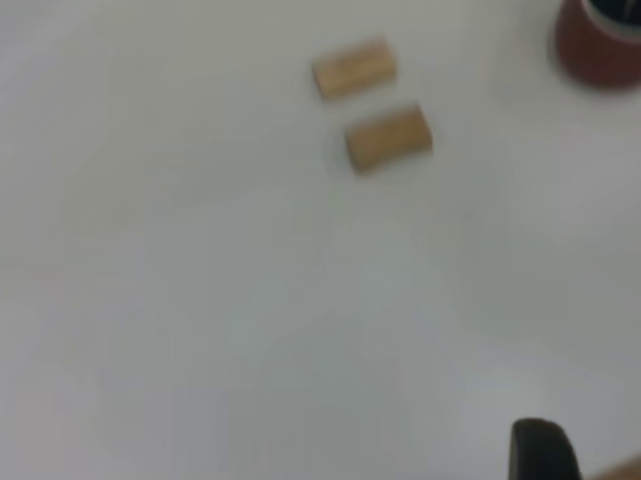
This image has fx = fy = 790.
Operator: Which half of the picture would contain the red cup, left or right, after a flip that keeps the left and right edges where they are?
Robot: Right
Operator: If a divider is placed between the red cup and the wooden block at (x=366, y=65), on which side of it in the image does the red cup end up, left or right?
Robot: Right
